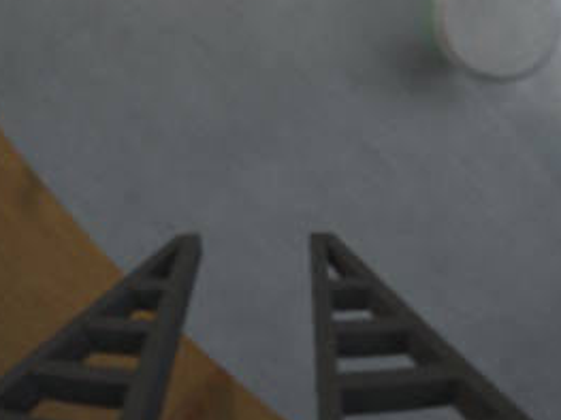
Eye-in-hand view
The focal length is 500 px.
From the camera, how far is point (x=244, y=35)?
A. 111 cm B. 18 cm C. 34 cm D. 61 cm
C
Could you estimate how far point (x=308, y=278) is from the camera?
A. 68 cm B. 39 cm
B
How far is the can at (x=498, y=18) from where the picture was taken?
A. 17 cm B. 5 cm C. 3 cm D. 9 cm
A
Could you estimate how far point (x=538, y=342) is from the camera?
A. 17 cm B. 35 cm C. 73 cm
B
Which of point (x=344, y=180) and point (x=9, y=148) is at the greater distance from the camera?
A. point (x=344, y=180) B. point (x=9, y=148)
B
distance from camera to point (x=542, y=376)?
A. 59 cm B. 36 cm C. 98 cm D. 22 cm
B
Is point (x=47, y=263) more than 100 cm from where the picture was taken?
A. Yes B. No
A
